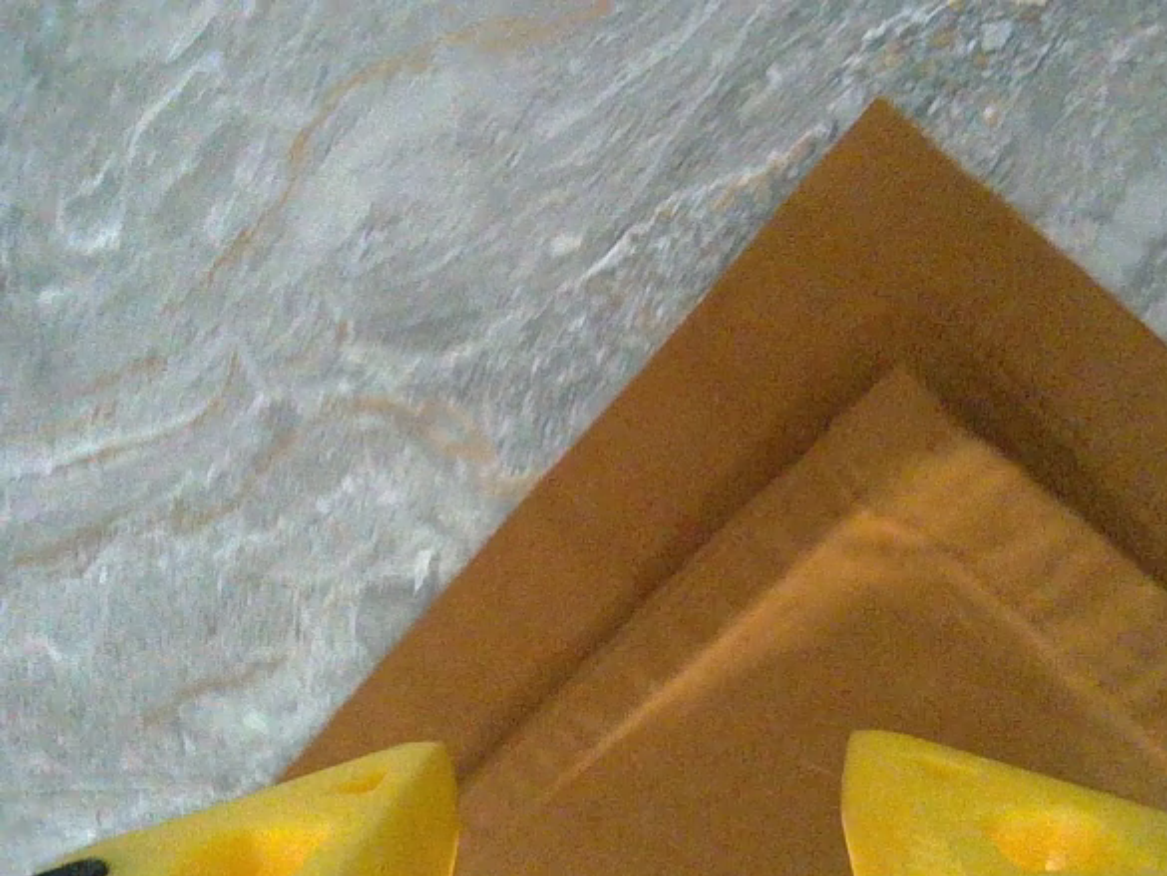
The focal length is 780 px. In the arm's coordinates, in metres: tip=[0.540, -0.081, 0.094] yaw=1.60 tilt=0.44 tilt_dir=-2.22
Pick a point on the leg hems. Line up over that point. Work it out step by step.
Leg hems: at (898, 599)
Where the gripper would land: (768, 594)
Gap right in the image ≈ 0.026 m
Gap up in the image ≈ 0.001 m
Image right, in the arm's axes = (cos(yaw), sin(yaw)) = (cos(1.60), sin(1.60)) = (-0.029, 1.000)
Image up, in the arm's axes = (-sin(yaw), cos(yaw)) = (-1.000, -0.029)
Move = gap right · image right + gap up · image up = 0.026 · (-0.029, 1.000) + 0.001 · (-1.000, -0.029) = (-0.002, 0.026) m
Goal = tip + move = (0.540, -0.081) + (-0.002, 0.026) = (0.538, -0.055) m
Distance to move = √((-0.002)² + 0.026²) = 0.026 m
Lined up before the move (within 0.02 m)? 0.026 ≥ 0.02, so no
